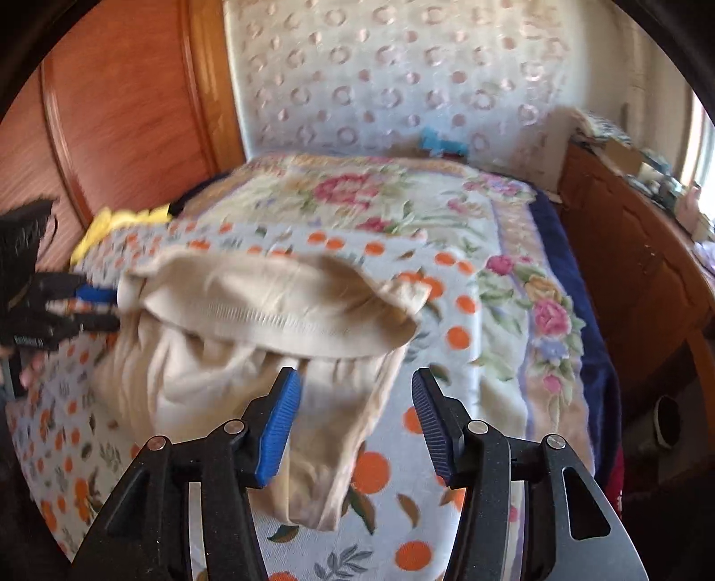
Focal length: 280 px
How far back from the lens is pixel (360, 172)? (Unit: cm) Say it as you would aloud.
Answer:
One hundred eight centimetres.
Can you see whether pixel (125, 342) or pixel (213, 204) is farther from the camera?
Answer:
Pixel (213, 204).
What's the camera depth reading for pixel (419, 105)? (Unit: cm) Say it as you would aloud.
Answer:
One hundred forty-four centimetres.
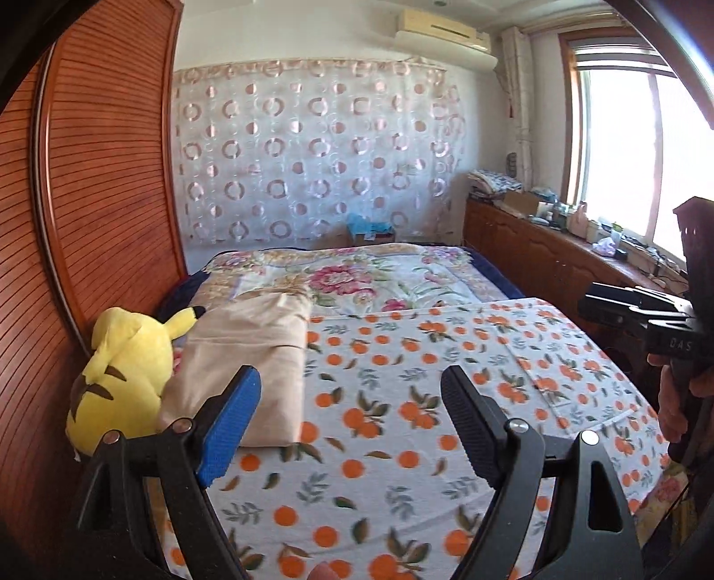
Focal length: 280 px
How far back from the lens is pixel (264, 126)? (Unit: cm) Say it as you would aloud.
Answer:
One hundred fifty-nine centimetres.
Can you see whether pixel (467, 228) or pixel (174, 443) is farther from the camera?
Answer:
Pixel (467, 228).
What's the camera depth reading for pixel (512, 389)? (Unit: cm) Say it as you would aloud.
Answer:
Thirty centimetres.
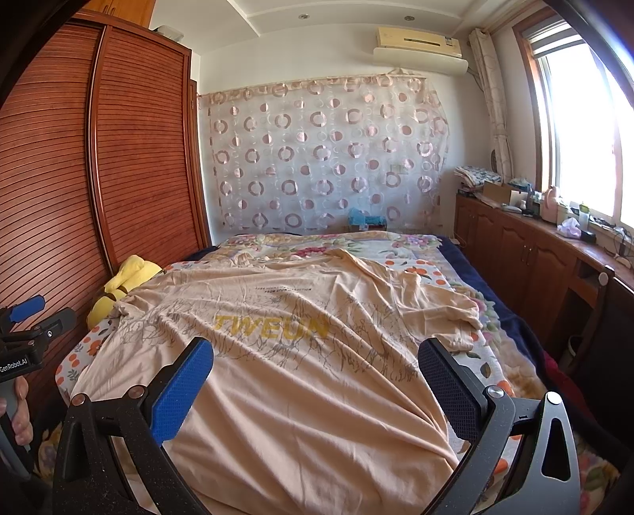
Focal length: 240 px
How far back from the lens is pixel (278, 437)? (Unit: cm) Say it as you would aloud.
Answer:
Eighteen centimetres.
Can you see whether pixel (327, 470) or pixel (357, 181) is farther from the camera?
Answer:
Pixel (357, 181).
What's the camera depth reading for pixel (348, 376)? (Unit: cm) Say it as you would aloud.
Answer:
Twenty-five centimetres.
